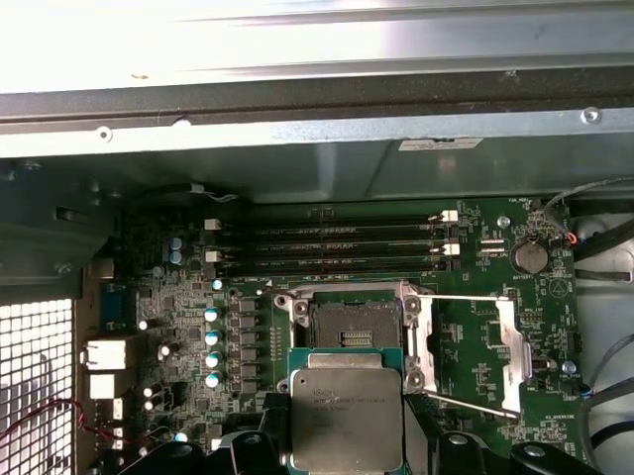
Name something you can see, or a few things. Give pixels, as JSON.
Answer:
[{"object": "cpu cover", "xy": [510, 351]}]

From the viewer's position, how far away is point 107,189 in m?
0.199

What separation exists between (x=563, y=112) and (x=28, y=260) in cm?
20.8

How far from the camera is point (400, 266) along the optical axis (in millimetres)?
253

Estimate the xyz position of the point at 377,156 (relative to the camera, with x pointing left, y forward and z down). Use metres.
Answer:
(-0.025, 0.162, -0.036)

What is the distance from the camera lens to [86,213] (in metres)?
0.193

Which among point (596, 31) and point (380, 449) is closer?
point (380, 449)

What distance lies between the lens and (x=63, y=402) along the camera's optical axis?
0.212 metres

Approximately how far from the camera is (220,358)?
252 mm

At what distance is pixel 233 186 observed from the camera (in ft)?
0.715

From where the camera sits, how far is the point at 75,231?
0.614ft

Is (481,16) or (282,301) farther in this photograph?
(481,16)

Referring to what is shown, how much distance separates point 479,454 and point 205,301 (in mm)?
196

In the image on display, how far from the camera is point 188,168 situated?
0.183 m

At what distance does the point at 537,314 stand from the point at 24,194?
282 mm

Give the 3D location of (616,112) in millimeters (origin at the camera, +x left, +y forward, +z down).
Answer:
(-83, 107, -36)

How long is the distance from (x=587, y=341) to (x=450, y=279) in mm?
107
